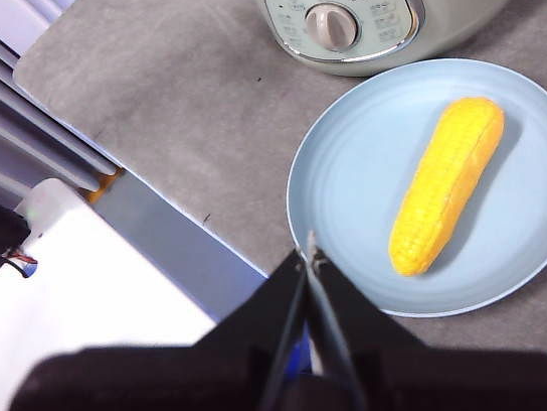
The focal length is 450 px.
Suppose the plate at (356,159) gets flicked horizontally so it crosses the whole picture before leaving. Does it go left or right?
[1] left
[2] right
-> [1] left
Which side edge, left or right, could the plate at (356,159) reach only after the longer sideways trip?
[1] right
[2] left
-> [2] left
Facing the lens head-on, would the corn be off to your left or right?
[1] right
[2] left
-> [2] left
